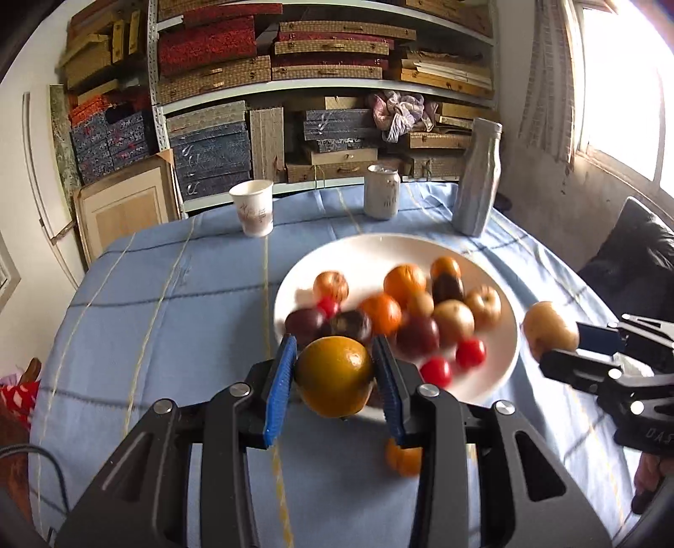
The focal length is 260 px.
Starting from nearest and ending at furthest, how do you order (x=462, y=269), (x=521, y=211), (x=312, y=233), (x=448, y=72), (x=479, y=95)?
(x=462, y=269), (x=312, y=233), (x=448, y=72), (x=479, y=95), (x=521, y=211)

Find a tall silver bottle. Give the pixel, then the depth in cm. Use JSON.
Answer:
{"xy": [478, 176], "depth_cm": 36.2}

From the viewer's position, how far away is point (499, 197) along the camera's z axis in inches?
53.59

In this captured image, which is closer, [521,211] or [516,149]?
[516,149]

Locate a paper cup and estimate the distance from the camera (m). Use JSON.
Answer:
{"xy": [252, 208], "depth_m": 0.390}

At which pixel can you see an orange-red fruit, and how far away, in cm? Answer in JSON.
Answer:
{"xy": [404, 456], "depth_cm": 14.0}

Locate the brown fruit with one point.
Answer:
(549,331)

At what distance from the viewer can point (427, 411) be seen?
0.07m

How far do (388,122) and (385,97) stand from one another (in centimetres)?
20.4

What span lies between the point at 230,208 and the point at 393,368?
0.51 metres

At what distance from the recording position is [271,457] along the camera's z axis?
0.545 feet

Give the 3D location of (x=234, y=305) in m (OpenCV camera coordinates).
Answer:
(-0.121, 0.034, 0.301)

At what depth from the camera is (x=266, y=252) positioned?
39.0cm

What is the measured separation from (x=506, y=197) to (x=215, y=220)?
1.71m

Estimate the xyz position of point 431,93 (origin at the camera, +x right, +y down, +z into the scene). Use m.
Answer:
(0.529, -0.994, 1.066)

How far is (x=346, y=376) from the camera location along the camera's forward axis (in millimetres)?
104

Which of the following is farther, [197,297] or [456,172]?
[456,172]

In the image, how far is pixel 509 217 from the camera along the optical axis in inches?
55.26

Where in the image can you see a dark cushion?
[632, 261]

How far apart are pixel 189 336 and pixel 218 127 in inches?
44.24

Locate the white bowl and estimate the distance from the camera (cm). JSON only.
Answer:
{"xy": [497, 371], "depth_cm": 18.8}

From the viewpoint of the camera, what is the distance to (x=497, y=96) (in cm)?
109.5

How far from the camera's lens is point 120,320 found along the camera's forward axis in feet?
0.89
